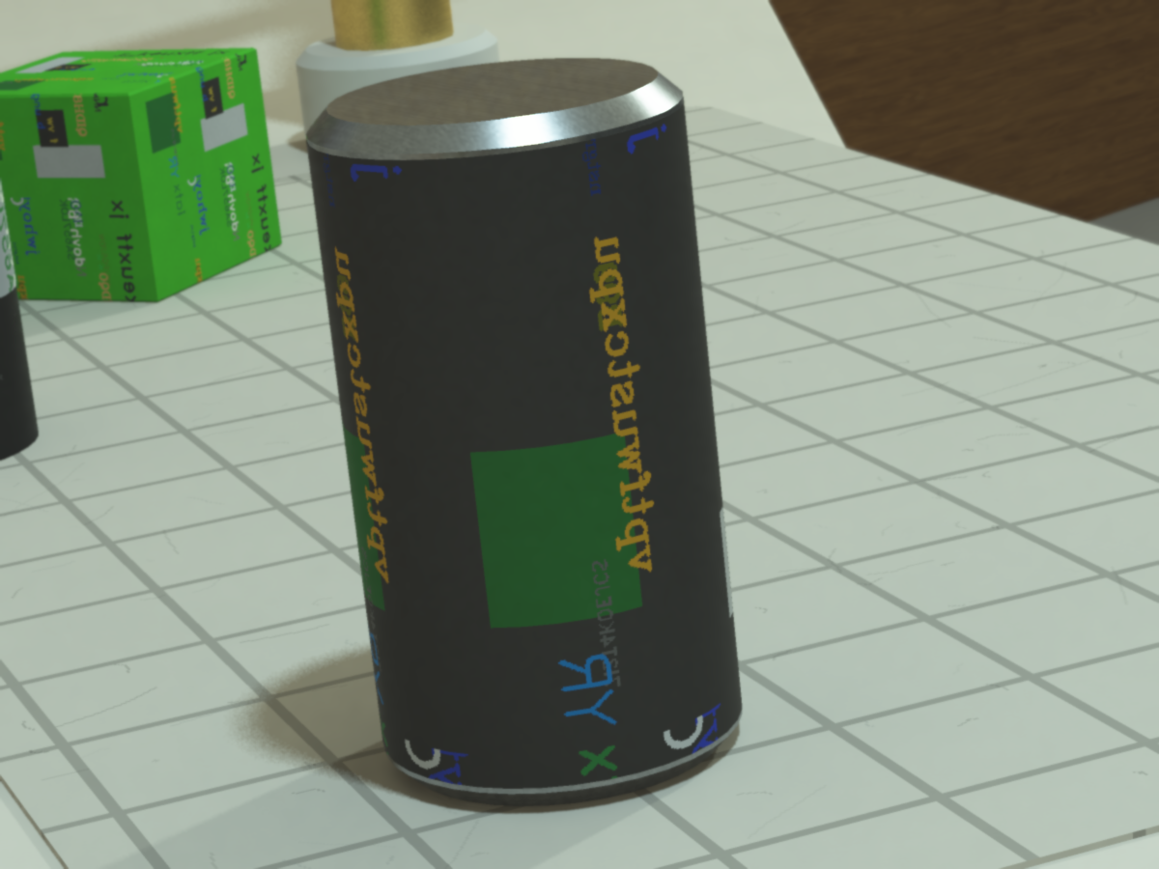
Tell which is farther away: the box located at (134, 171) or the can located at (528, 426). Comparing how far the box located at (134, 171) and the can located at (528, 426) are from the camera, the farther is the box.
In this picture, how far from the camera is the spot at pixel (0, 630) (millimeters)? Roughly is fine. The spot at pixel (0, 630) is at a depth of 721 mm.
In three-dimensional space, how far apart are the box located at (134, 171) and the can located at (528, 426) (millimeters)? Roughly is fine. Straight-line distance, the box located at (134, 171) to the can located at (528, 426): 449 mm.
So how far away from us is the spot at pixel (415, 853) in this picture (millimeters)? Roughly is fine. The spot at pixel (415, 853) has a depth from the camera of 580 mm.
